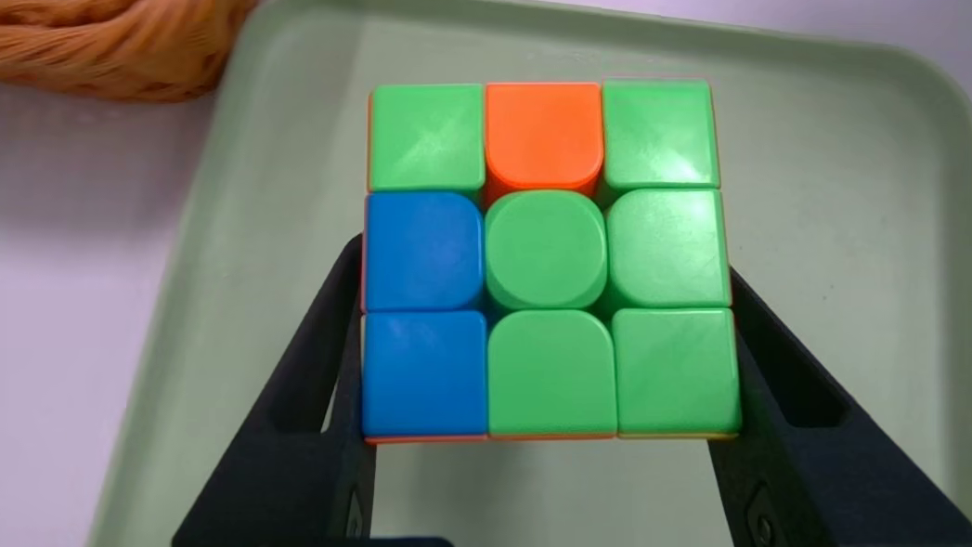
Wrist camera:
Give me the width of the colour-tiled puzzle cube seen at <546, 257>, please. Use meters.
Looks like 0.061 meters.
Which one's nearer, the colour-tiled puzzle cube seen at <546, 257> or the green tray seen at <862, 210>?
Pretty sure it's the colour-tiled puzzle cube.
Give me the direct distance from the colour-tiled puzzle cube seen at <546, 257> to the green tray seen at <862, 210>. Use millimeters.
I get 170 millimeters.
